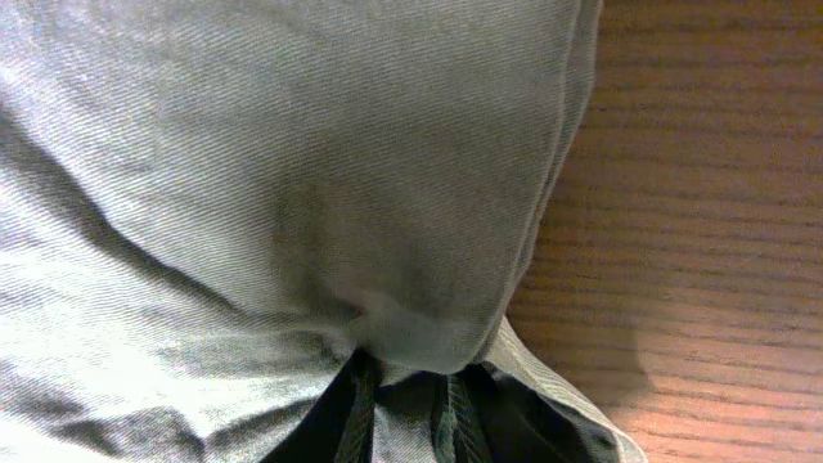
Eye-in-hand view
**Question:** How far forward along the approach axis does the cloth seen at column 322, row 153 sit relative to the gripper's fingertips? Measure in centimeters. Answer in JSON.
**Answer:** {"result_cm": 0.6}

**Question:** In the wrist-mounted camera's picture, how far above or below the tool's aim does the cloth seen at column 322, row 153 appear? Measure in centimeters. Answer in JSON. Positive means down.
**Answer:** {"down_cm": -5.1}

**Question:** left/right distance from the fingertips to the cloth seen at column 322, row 153
Measure in centimeters. Answer in JSON. Count right as positive.
**Answer:** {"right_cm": -1.6}

